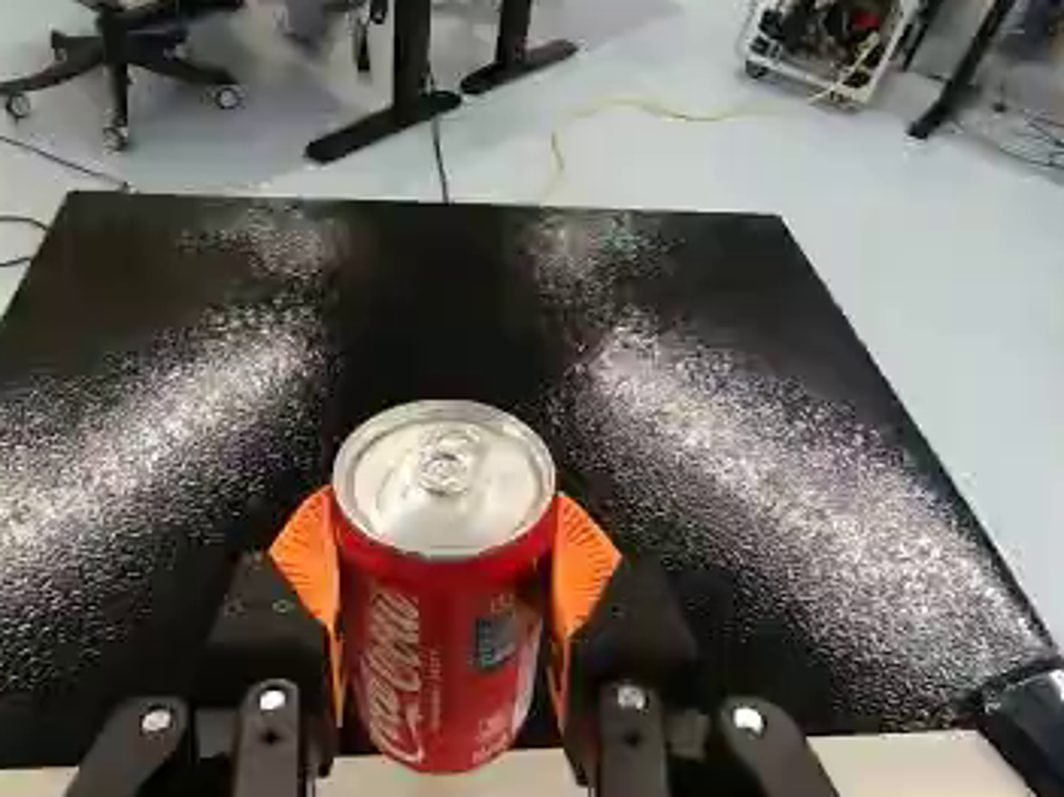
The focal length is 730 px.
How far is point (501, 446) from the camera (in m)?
0.184
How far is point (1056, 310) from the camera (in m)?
1.846
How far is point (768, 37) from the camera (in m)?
2.578
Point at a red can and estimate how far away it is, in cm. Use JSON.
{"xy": [441, 483], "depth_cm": 17.3}
